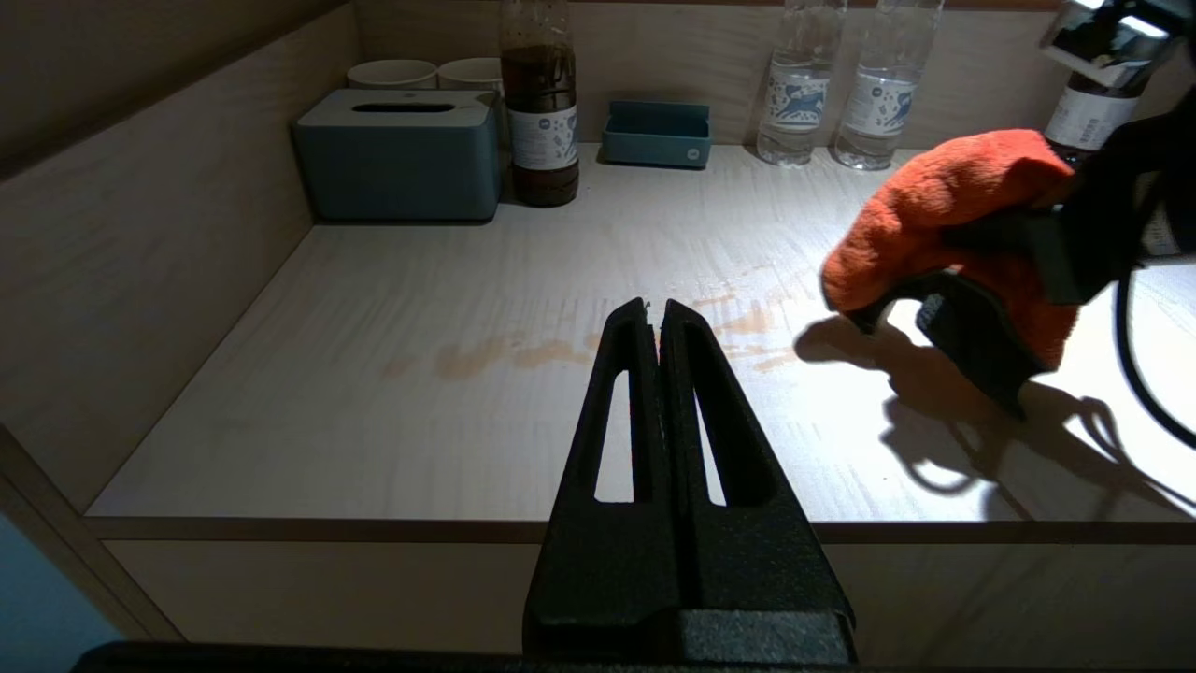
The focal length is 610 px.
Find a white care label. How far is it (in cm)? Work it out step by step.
Location: (542, 132)
Edge pixels: (511, 140), (575, 137)
Apparent size = √((575 − 511)² + (140 − 137)²) = 64 px
True size ≈ 5.6 cm
Distance from the camera = focal length × true size ÷ apparent size = 610 × 5.6 ÷ 64 = 53.4 cm
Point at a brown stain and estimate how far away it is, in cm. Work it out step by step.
Location: (459, 363)
Edge pixels: (435, 366), (505, 353)
Apparent size = √((505 − 435)² + (366 − 353)²) = 71 px
True size ≈ 4.7 cm
Distance from the camera = focal length × true size ÷ apparent size = 610 × 4.7 ÷ 71 = 40.4 cm
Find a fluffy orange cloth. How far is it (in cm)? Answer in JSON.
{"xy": [990, 171], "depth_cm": 31.7}
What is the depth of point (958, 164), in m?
0.330
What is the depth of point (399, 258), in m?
0.505
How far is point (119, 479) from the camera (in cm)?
32.7
